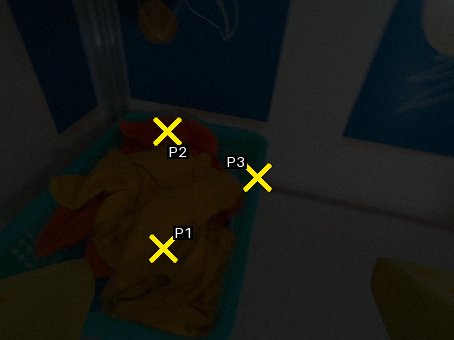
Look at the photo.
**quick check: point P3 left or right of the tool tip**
right

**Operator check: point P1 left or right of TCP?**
left

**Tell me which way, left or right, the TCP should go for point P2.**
left

